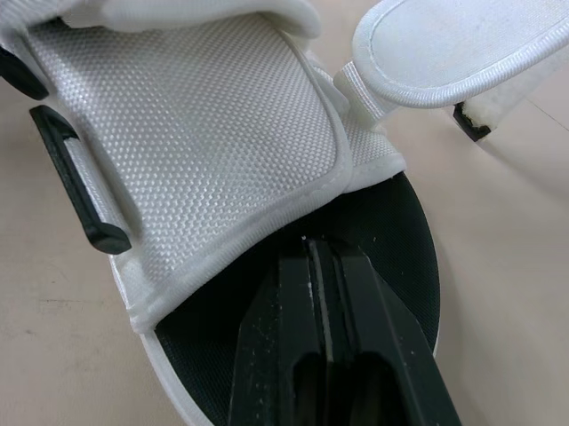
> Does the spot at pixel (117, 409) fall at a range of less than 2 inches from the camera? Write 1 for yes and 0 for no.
0
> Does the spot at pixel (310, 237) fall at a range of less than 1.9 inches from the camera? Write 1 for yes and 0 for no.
0
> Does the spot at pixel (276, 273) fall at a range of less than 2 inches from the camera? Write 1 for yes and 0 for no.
0
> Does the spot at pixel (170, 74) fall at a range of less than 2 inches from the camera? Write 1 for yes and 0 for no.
0
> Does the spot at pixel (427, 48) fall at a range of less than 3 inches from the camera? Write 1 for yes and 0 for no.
0
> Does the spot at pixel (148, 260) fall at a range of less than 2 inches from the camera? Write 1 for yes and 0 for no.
0
